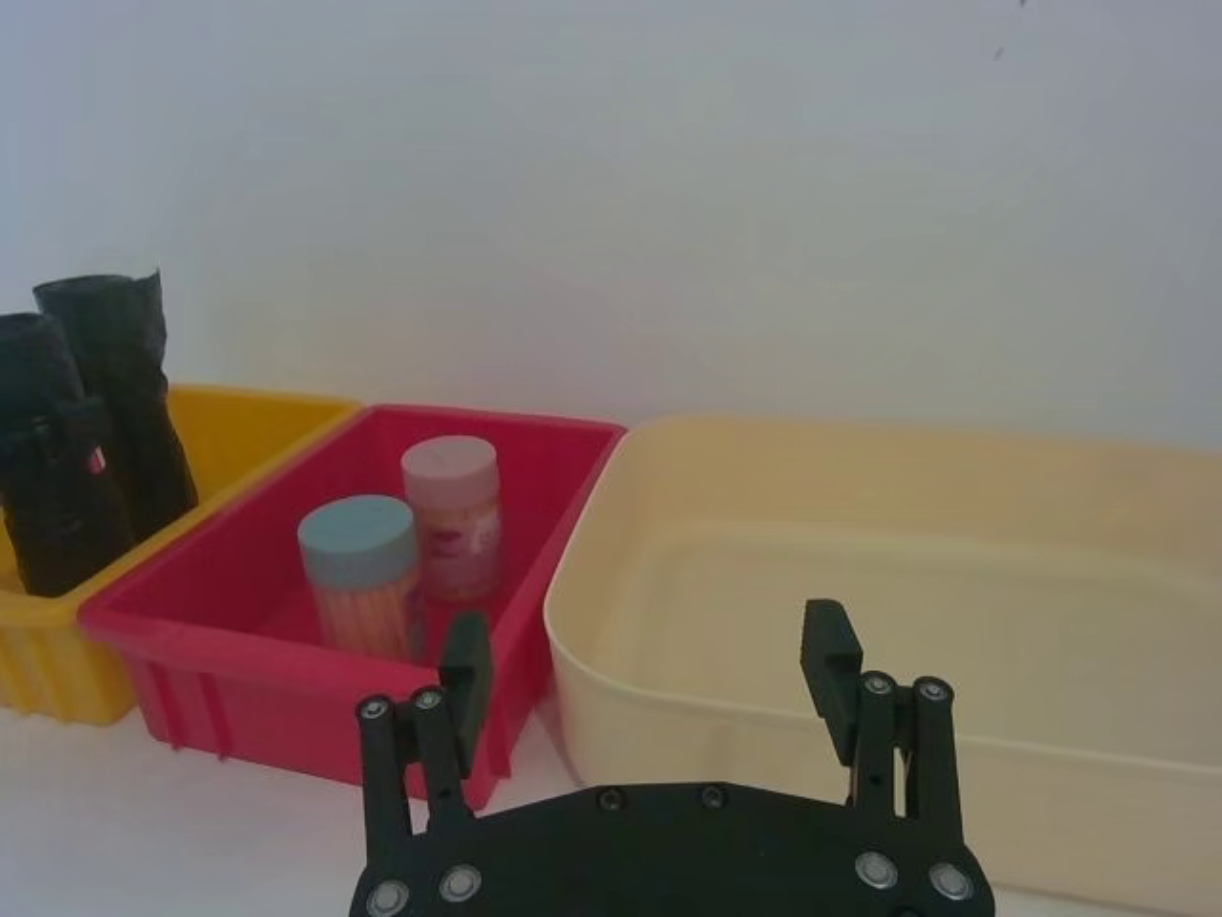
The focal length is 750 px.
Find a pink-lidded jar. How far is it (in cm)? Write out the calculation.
Pixel: (451, 478)
Edge pixels: (444, 436), (471, 598)
Span in pixels = sqrt((471 - 444)**2 + (598 - 436)**2) = 164 px
Real span ~ 8.9 cm
Distance from the camera = focal length * real span / span in pixels = 750 * 8.9 / 164 = 40.7 cm
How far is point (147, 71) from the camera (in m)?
0.515
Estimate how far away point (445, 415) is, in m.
0.486
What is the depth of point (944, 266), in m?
0.438
